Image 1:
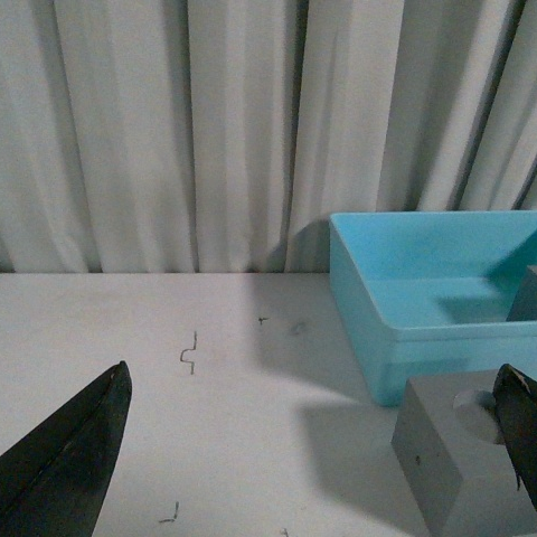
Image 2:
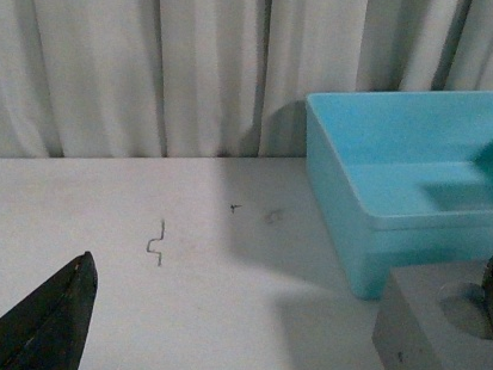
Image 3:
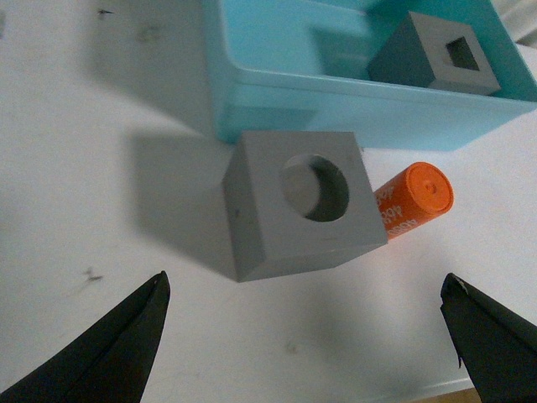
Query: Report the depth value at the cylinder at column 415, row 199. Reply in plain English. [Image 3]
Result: Roughly 243 millimeters.
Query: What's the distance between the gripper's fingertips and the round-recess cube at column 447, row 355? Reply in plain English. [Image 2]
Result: Around 235 millimeters, I'd say.
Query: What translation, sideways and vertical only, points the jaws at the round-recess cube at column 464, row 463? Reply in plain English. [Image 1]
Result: I'd say 118 millimeters right and 172 millimeters down.
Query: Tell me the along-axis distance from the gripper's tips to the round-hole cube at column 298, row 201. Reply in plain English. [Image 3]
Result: 120 millimeters ahead.
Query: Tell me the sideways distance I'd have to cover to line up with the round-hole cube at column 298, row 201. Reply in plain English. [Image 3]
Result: My estimate is 12 millimeters right.
